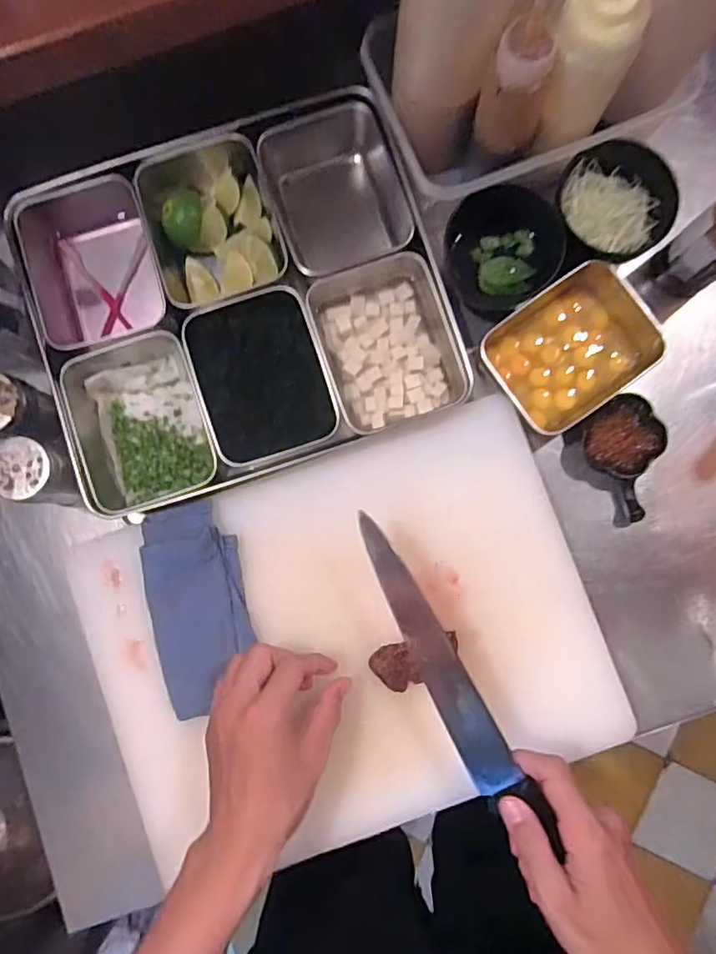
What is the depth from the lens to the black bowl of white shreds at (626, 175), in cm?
50.6
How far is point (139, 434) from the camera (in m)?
0.472
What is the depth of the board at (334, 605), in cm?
48.2
